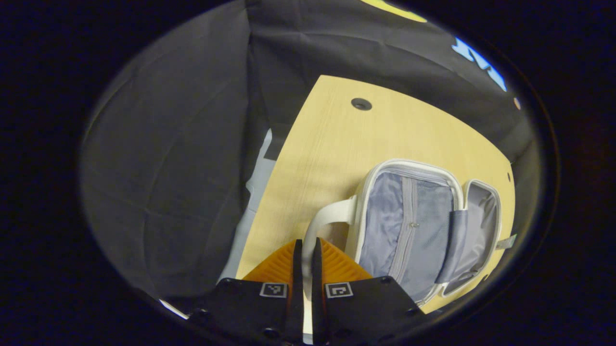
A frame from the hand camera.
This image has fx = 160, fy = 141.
I need to know which of the pale wooden table at pixel 337,144 and the small white hard-shell suitcase at pixel 414,226 is farther from the camera. -> The pale wooden table.
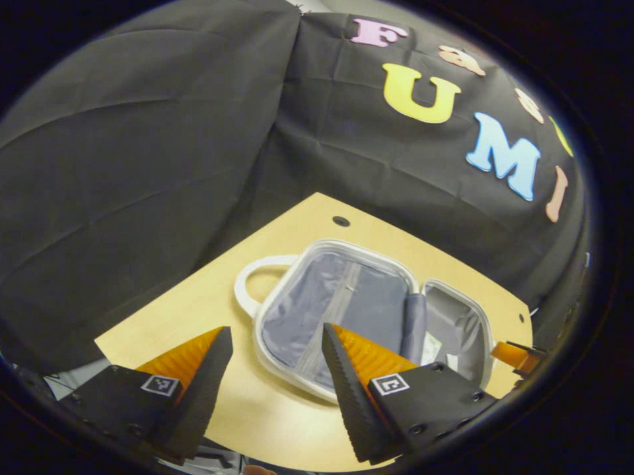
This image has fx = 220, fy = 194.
I need to know which of the table at pixel 197,303 and the point at 177,251 is farther from the camera. -> The point at 177,251.
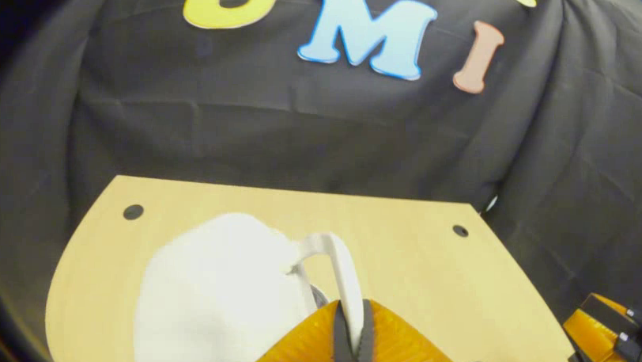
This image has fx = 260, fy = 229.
I need to know which of the point at 504,142 and the point at 213,70 is farther from the camera. -> The point at 504,142.
